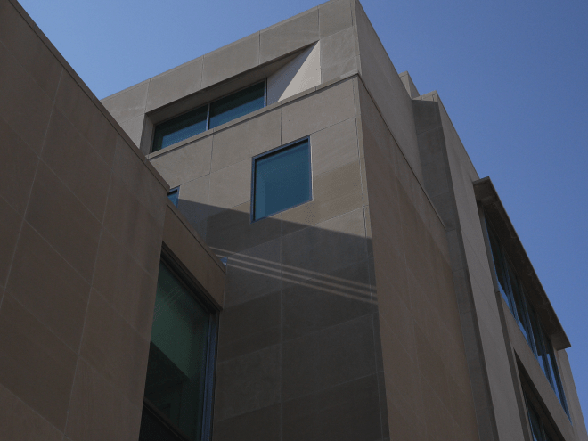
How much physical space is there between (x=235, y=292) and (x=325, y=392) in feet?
10.8

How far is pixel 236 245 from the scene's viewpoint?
57.2 feet

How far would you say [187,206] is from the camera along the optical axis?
1914 centimetres

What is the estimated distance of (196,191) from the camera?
19332mm

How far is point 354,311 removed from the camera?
15.0 meters

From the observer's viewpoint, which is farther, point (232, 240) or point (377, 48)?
point (377, 48)

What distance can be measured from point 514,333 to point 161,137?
11.7 metres

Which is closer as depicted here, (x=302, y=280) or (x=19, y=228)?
(x=19, y=228)

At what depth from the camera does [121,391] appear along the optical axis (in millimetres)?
11599

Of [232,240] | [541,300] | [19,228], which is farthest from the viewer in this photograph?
[541,300]

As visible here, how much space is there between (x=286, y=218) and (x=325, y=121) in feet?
8.73

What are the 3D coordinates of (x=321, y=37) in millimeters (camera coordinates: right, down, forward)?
(728, -4875, 22736)

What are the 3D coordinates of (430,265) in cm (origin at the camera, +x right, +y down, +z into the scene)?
(315, 105, 1944)

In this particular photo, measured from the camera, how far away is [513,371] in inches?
889

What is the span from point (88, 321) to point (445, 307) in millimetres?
10240

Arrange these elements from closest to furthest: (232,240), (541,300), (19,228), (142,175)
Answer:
(19,228)
(142,175)
(232,240)
(541,300)

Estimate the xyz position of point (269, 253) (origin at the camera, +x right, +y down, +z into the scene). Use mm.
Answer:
(-484, 653, 16807)

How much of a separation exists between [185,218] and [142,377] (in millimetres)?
5738

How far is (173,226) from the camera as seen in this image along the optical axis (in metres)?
15.4

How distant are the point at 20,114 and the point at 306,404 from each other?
6557mm

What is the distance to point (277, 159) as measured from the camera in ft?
61.1

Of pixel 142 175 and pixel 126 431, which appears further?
pixel 142 175

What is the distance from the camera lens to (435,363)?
17067mm
